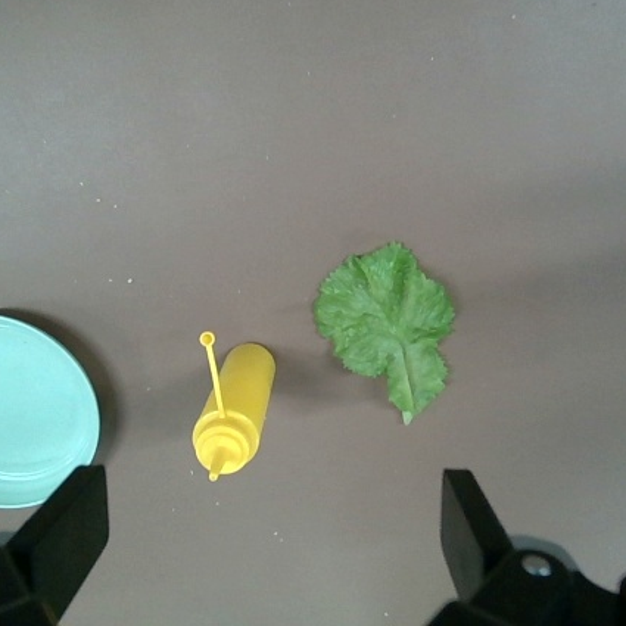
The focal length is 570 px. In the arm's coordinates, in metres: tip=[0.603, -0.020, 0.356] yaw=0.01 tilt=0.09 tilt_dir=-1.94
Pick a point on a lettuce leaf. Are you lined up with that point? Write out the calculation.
Lettuce leaf: at (383, 315)
Spot straight below the gripper: (314, 261)
Error right in the image ≈ 0.062 m
Error up in the image ≈ -0.048 m
Image right, in the arm's axes = (cos(yaw), sin(yaw)) = (cos(0.01), sin(0.01)) = (1.000, 0.010)
Image up, in the arm's axes = (-sin(yaw), cos(yaw)) = (-0.010, 1.000)
Move = error right · image right + error up · image up = 0.062 · (1.000, 0.010) + (-0.048) · (-0.010, 1.000) = (0.062, -0.047) m
New position = tip + move = (0.603, -0.020) + (0.062, -0.047) = (0.665, -0.067) m
Length of the move = √(0.062² + (-0.047)²) = 0.078 m
Lined up (within 0.02 m)? 0.078 ≥ 0.02, so no
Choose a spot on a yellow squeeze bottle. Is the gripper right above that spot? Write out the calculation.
Yellow squeeze bottle: at (227, 433)
Spot straight below the gripper: (314, 261)
Error right in the image ≈ -0.057 m
Error up in the image ≈ -0.092 m
Image right, in the arm's axes = (cos(yaw), sin(yaw)) = (cos(0.01), sin(0.01)) = (1.000, 0.010)
Image up, in the arm's axes = (-sin(yaw), cos(yaw)) = (-0.010, 1.000)
Move = error right · image right + error up · image up = -0.057 · (1.000, 0.010) + (-0.092) · (-0.010, 1.000) = (-0.056, -0.093) m
New position = tip + move = (0.603, -0.020) + (-0.056, -0.093) = (0.547, -0.113) m
Length of the move = √((-0.056)² + (-0.093)²) = 0.109 m
Lined up (within 0.02 m)? 0.109 ≥ 0.02, so no
